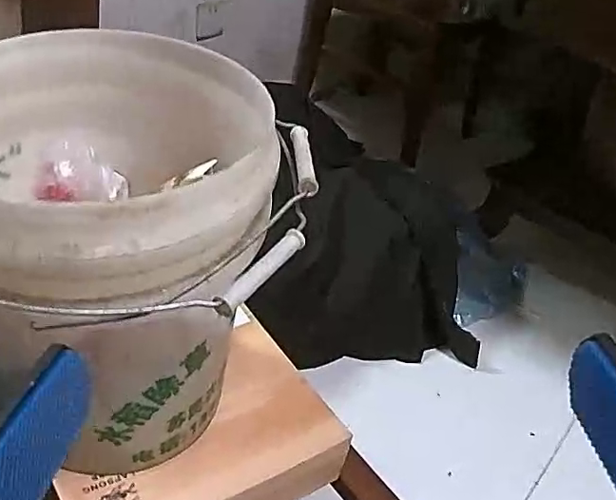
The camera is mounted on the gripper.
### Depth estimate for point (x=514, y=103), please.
157.2 cm

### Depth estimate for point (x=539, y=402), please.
89.8 cm

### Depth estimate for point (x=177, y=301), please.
28.6 cm

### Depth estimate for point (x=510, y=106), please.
158.5 cm

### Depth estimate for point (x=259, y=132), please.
35.3 cm

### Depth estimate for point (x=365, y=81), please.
179.3 cm

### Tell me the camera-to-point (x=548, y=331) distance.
103.9 cm

